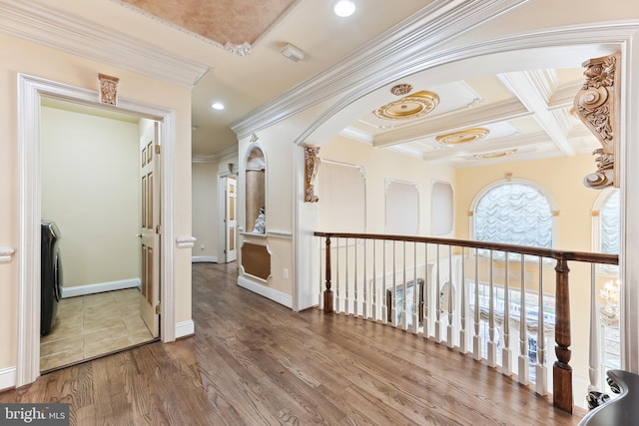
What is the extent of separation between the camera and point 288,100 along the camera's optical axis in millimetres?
3152

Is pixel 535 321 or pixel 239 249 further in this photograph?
pixel 535 321

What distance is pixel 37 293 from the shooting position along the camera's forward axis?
74.0 inches

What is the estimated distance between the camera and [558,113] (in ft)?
12.0

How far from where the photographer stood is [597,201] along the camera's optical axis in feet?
17.4

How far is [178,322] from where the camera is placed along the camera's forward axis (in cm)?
248

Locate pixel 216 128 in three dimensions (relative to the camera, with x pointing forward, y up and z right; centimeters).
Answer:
(441, 142, -173)

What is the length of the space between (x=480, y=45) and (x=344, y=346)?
2485 millimetres

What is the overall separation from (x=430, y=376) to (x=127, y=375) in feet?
7.21

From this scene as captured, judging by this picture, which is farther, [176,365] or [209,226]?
[209,226]

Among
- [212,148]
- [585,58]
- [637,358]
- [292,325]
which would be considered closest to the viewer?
[637,358]

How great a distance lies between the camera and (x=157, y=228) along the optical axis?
2.52 meters

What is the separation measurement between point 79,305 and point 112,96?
2843 millimetres

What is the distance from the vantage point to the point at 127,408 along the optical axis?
1587 mm

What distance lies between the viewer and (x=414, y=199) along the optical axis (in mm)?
5969

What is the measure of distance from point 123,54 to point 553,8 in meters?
2.99

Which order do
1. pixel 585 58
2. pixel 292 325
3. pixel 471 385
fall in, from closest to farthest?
pixel 585 58
pixel 471 385
pixel 292 325

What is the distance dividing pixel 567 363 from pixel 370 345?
132cm

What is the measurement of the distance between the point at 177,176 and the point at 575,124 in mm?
6036

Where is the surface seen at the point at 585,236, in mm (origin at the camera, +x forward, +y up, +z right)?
(5430, -494, 5488)

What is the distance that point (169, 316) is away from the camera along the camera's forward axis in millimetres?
2420

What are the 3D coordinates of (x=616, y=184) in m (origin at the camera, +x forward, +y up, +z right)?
(1.31, 0.14, 1.48)
